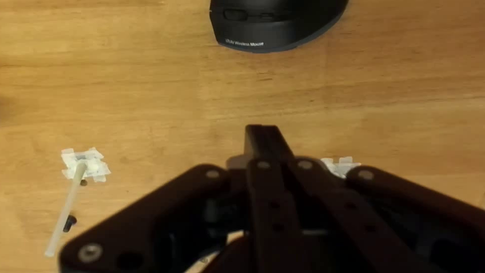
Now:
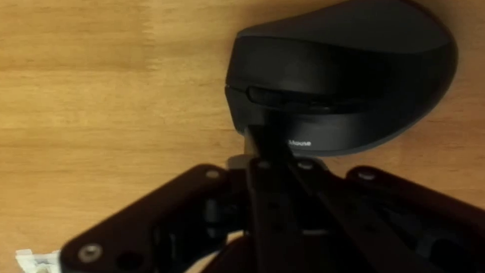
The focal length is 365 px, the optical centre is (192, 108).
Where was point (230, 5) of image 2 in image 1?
out of view
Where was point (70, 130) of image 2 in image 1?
[105, 51]
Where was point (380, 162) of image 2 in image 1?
[313, 63]
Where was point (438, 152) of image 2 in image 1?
[348, 55]
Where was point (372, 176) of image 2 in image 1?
on the gripper
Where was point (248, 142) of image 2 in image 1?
on the gripper
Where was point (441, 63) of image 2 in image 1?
out of view
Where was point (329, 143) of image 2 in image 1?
[274, 41]
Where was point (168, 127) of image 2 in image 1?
[172, 45]
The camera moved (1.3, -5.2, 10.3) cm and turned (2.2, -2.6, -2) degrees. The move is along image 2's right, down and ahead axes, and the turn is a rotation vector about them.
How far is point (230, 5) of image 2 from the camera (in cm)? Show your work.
Match in image 1: out of view, so can't triangulate
Depth by eye ≈ 17.4 cm
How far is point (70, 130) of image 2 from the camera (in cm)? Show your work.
Match in image 1: (105, 51)
Lens distortion: small
Corrected for the turn = (105, 51) rotated by (-2.2, 2.6, 2) degrees = (125, 63)
Parallax in y = 63 - 130 = -67 px
Pixels from centre = 63 - 108 = -45 px
Depth = (focal length × move down - pixels from centre × move ahead) / parallax = (365 × (-5.2) - (-45) × 10.3) / (-67) = (-1898 - (-463.5)) / (-67) = -1434.5 / (-67) = 21.4 cm
